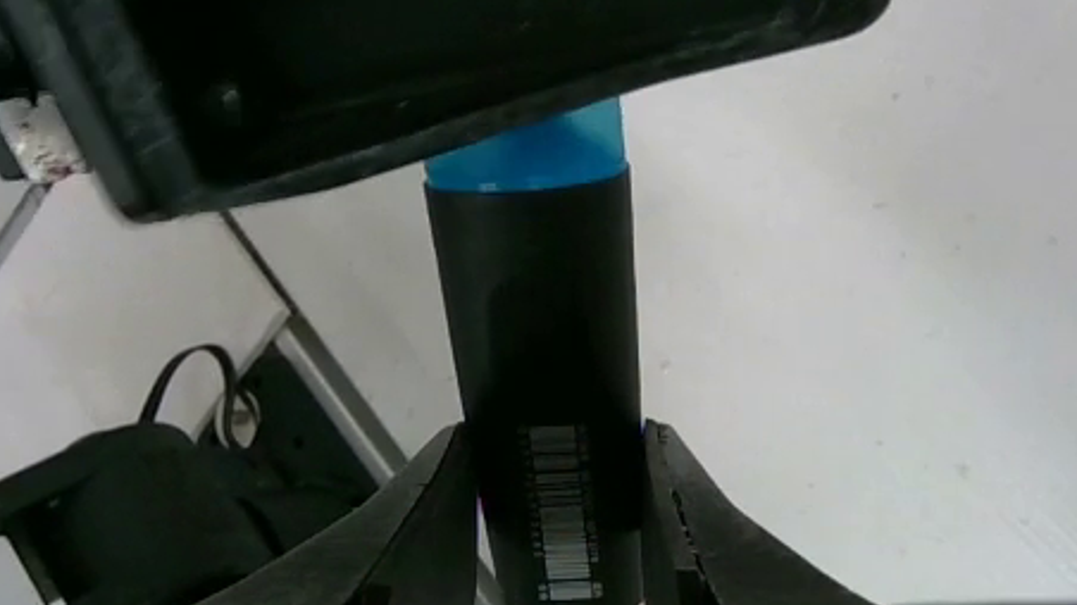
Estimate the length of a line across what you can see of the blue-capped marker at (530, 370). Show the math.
True span ≈ 2.5 cm
Edges: (459, 380), (636, 357)
Span in pixels = √((636 − 459)² + (380 − 357)²) = 178 px
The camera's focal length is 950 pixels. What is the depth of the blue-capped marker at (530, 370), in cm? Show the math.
Depth = focal length × true span / span in pixels = 950 × 2.5 / 178 = 13.3 cm
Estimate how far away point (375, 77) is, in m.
0.10
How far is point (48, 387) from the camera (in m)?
0.53
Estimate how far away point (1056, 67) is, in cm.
30.7
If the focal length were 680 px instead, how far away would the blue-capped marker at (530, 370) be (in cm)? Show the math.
Depth = focal length × true span / span in pixels = 680 × 2.5 / 178 = 9.6 cm
